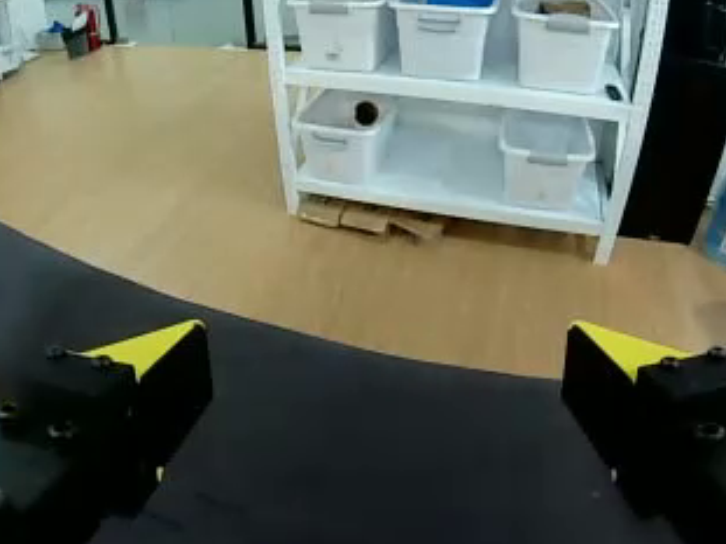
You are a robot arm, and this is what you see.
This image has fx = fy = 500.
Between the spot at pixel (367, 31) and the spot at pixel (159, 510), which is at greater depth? the spot at pixel (367, 31)
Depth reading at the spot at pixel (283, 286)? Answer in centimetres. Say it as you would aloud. one hundred fifty-seven centimetres
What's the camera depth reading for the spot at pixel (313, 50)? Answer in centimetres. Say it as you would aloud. one hundred thirty-eight centimetres
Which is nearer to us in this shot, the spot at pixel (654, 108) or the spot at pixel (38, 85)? the spot at pixel (654, 108)
